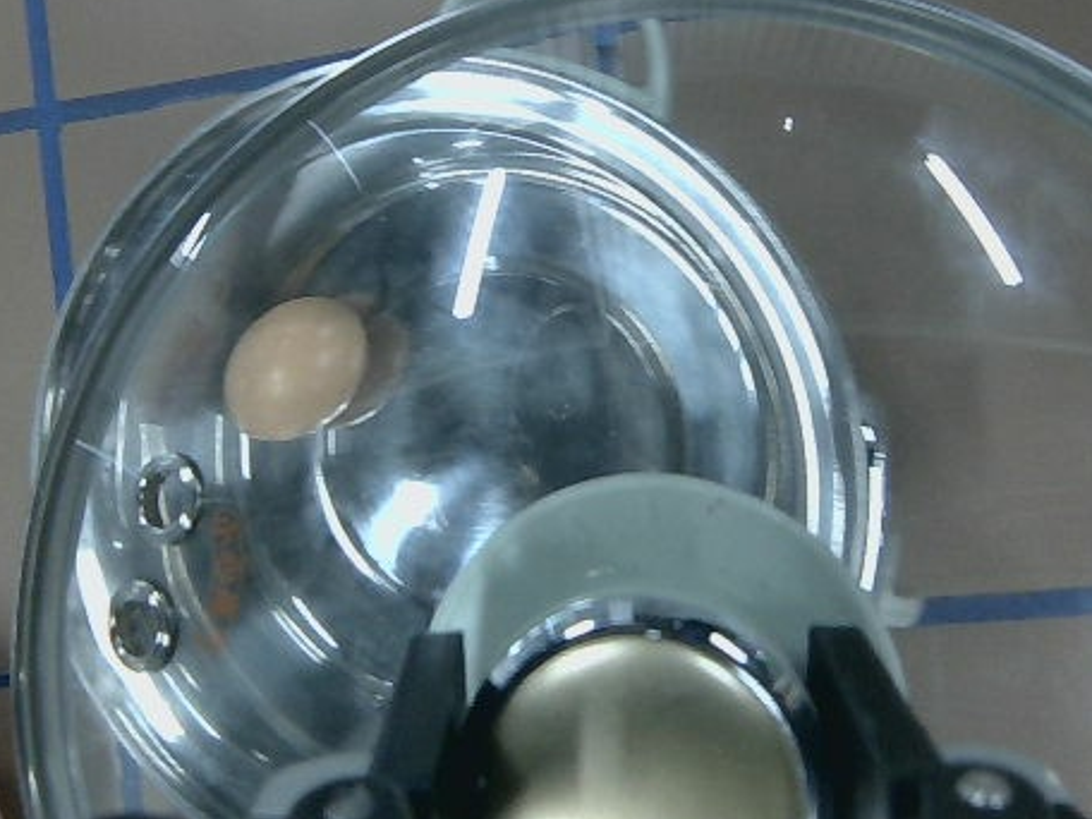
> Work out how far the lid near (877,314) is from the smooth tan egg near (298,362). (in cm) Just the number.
23.9
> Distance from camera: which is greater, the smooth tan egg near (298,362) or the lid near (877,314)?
lid
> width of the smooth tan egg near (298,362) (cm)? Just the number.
3.4
